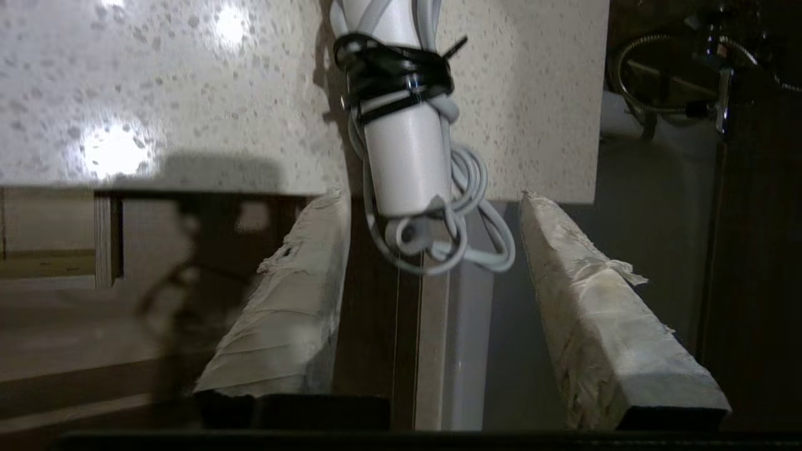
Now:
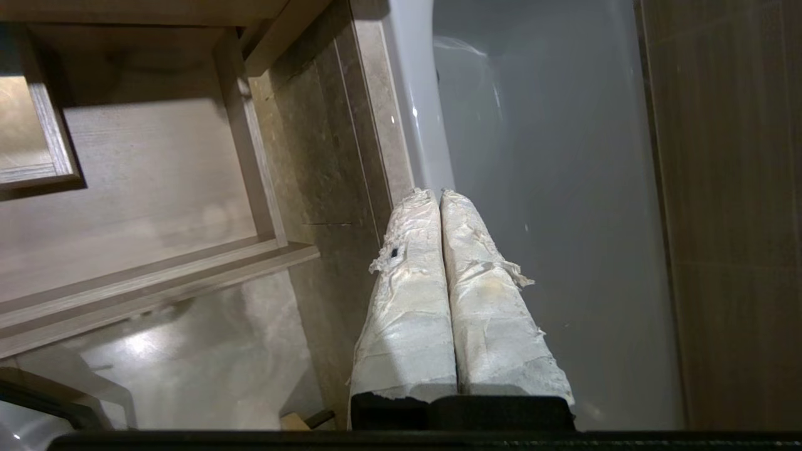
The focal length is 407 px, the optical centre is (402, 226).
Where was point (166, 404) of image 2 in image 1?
out of view
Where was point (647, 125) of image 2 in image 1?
[698, 312]
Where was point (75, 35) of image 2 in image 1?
hidden
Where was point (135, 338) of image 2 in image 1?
hidden
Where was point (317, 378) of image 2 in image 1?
out of view
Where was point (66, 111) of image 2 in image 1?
[125, 201]
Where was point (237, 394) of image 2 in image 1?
out of view
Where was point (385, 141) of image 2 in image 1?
[424, 329]
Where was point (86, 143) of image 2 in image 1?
[135, 233]
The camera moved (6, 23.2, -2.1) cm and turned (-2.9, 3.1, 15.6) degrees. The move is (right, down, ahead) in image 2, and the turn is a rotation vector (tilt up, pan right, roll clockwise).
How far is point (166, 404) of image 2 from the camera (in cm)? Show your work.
Match in image 1: out of view, so can't triangulate
Depth by eye ≈ 92.5 cm
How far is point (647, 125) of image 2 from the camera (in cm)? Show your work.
Match in image 1: (698, 312)
Lens distortion: small
Without the rotation = (698, 312) rotated by (2.9, -3.1, -15.6) degrees = (673, 212)
Parallax in y = 212 - 125 = 87 px
Pixels from centre = 212 - 226 = -14 px
Depth = (focal length × move down - pixels from centre × move ahead) / parallax = (407 × 23.2 - (-14) × (-2.1)) / 87 = (9442.4 - 29.4) / 87 = 9413 / 87 = 108.2 cm
